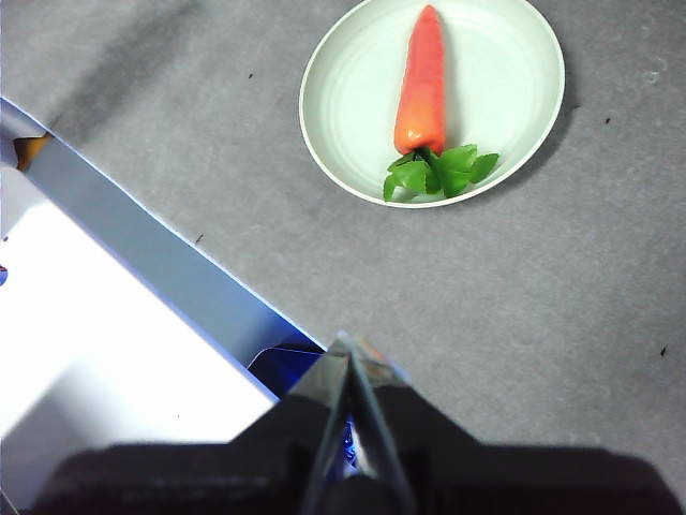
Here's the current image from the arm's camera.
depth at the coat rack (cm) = No coat rack in this image.
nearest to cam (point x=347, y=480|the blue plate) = No blue plate in this image.
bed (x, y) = No bed visible.
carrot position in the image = x=421, y=81
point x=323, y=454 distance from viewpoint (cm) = 8.6
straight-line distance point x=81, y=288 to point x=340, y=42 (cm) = 33.3
